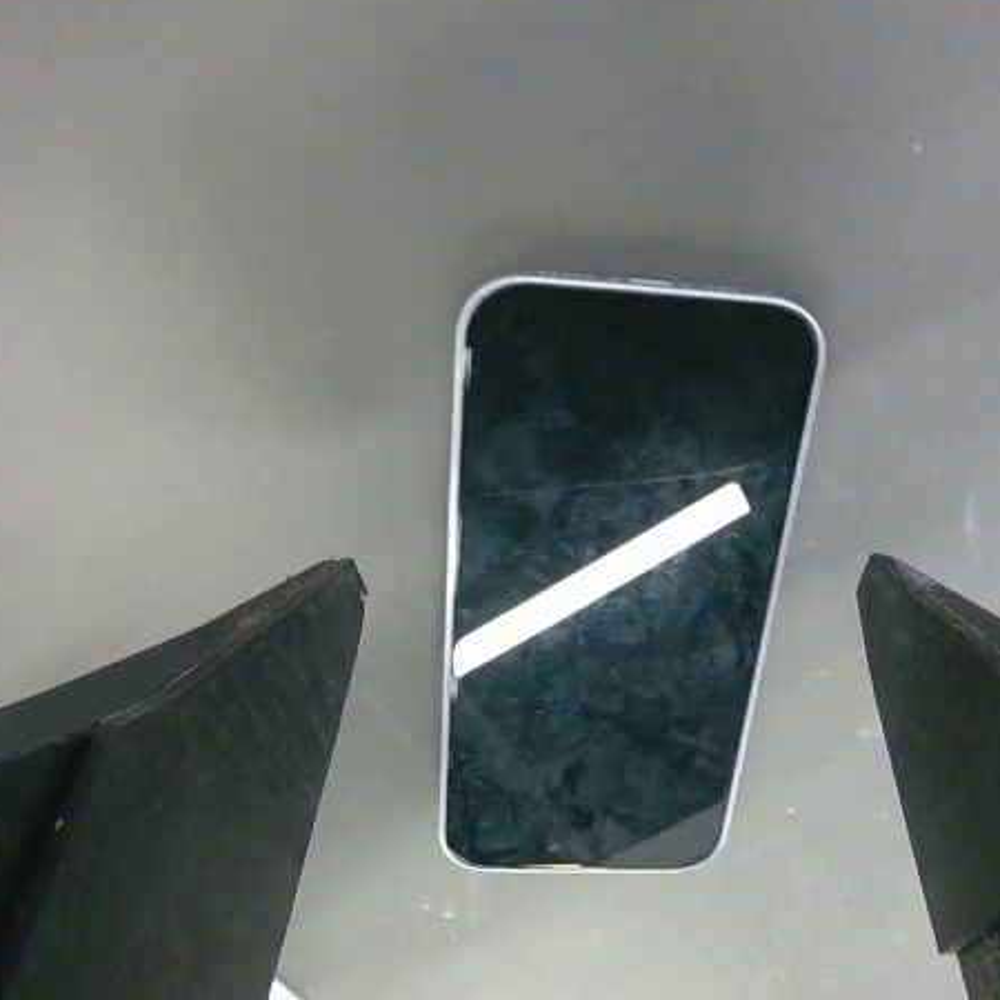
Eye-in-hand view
- Quick one: fingertip distance to the phone near [636, 412]? Answer in a sentence.
- I'd put it at 3.8 cm.
